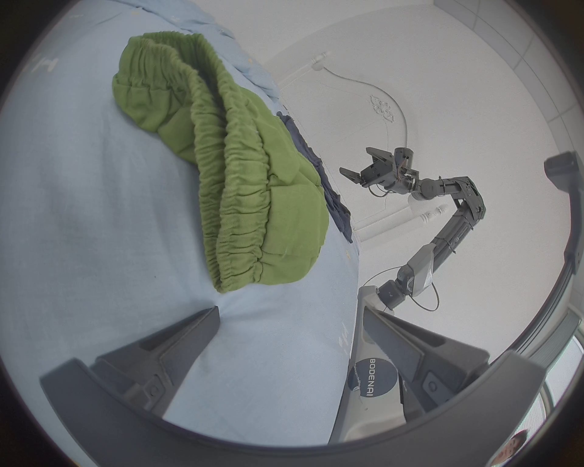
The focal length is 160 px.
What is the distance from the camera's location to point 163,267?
6.5 centimetres

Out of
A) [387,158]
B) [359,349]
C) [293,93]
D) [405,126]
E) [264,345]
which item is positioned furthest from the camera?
[293,93]

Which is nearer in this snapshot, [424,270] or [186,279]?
[186,279]

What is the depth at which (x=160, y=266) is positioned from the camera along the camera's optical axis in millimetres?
64

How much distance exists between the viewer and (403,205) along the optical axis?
2.559 ft

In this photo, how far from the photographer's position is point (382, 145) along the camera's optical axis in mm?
772

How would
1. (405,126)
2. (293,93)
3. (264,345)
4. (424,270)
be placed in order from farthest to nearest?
1. (293,93)
2. (405,126)
3. (424,270)
4. (264,345)

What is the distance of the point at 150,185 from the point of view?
72 millimetres

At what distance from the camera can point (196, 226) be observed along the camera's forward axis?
0.094m

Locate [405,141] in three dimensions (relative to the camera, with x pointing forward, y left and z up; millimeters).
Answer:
(713, -664, 538)

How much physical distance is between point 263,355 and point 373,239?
0.922 m

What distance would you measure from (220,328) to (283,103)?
1.393 m

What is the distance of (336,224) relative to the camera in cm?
54.5

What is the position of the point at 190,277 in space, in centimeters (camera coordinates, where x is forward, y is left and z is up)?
(7.7, 5.6, -2.4)

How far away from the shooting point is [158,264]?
0.209ft

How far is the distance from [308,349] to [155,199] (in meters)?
0.174

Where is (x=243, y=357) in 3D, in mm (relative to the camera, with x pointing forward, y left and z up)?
(78, 29, -75)

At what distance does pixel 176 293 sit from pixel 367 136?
1081 millimetres

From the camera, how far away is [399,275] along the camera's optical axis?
1.444 ft

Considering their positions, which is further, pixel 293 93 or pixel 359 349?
pixel 293 93

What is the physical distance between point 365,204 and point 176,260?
95.2 centimetres

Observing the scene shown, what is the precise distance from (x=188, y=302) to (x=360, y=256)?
937 millimetres
